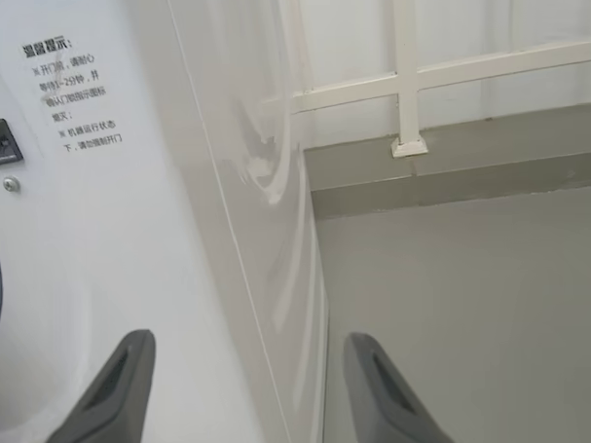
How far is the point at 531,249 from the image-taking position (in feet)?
2.62

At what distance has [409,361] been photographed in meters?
0.64

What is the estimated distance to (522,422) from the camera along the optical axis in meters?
0.53

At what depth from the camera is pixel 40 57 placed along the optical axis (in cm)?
18.2

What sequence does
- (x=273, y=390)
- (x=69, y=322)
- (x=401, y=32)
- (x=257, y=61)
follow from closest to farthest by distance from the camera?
(x=69, y=322)
(x=273, y=390)
(x=257, y=61)
(x=401, y=32)

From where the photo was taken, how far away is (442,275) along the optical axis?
782mm

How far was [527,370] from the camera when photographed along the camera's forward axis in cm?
59.5

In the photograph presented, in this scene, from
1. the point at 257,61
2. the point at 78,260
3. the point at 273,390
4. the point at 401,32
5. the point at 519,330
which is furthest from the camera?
the point at 401,32

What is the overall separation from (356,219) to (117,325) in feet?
2.52

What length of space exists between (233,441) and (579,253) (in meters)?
0.67

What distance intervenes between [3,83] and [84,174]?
2.23 inches

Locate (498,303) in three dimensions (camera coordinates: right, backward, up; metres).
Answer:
(0.286, -0.706, -0.118)

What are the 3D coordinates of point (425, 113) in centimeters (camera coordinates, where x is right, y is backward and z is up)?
(26.9, -106.2, 22.2)

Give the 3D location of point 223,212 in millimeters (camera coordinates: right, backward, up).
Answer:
(-38, -255, 4)

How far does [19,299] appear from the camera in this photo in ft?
0.90

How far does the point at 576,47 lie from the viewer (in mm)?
903

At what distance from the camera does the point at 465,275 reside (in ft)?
2.53

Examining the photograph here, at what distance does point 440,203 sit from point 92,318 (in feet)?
2.67

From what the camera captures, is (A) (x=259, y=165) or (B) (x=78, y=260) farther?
(A) (x=259, y=165)

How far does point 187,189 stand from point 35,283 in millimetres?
131

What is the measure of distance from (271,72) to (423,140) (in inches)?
26.54

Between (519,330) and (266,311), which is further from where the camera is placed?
(519,330)

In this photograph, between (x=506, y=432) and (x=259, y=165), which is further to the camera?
(x=506, y=432)
